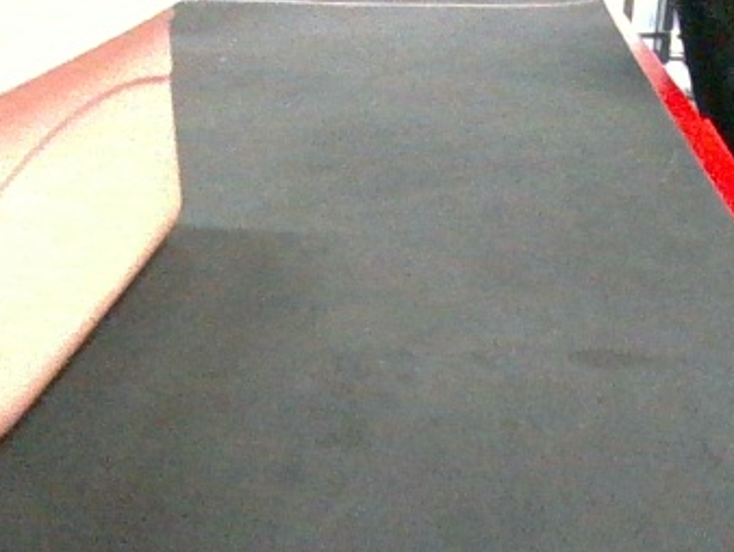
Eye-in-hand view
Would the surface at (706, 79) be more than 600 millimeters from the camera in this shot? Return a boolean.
True
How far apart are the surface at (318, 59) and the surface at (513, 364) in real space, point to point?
Somewhere around 73.5 centimeters.
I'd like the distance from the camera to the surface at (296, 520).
It's 30.8 centimeters away.
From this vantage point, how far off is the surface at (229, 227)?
Depth: 57.5 centimeters.
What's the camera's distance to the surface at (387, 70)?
101.0 centimeters.
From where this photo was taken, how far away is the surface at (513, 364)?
Approximately 39.9 centimeters.
